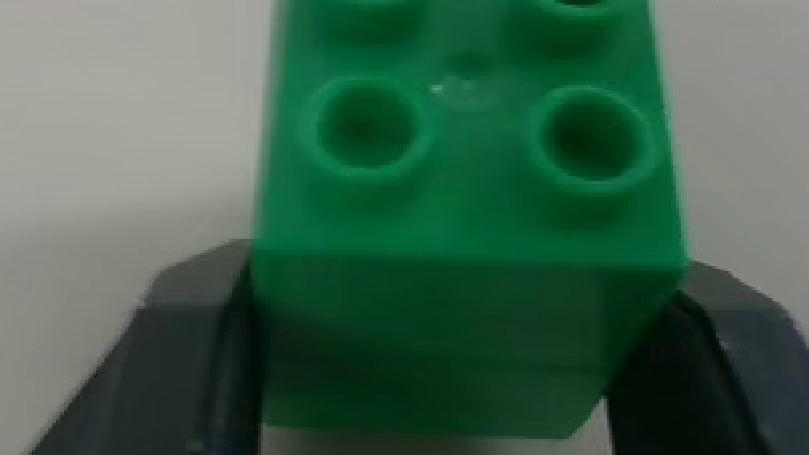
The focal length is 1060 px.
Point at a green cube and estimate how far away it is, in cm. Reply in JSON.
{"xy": [472, 246], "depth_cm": 7.5}
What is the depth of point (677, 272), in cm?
7.5
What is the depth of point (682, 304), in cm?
8.2
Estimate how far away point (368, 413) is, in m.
0.095
